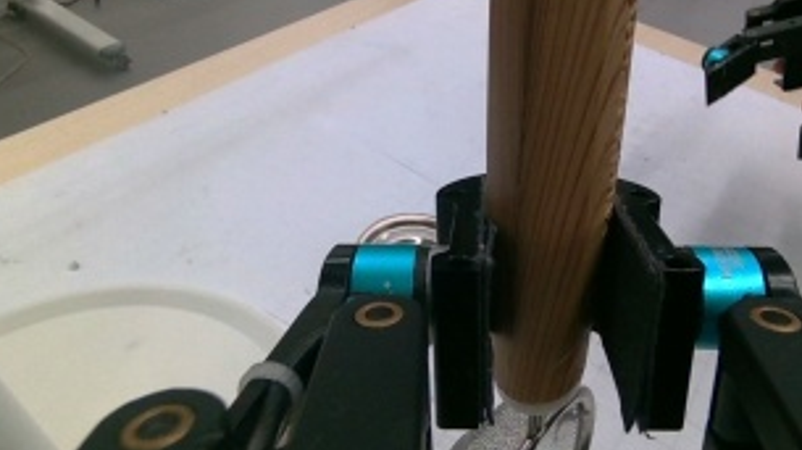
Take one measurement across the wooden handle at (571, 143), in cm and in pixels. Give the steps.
True span ≈ 1.9 cm
Edges: (488, 138), (619, 146)
Span in the image = sqrt((619 - 488)^2 + (146 - 138)^2) = 131 px
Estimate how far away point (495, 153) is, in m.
0.087
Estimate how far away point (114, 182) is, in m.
0.359
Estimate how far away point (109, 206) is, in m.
0.343
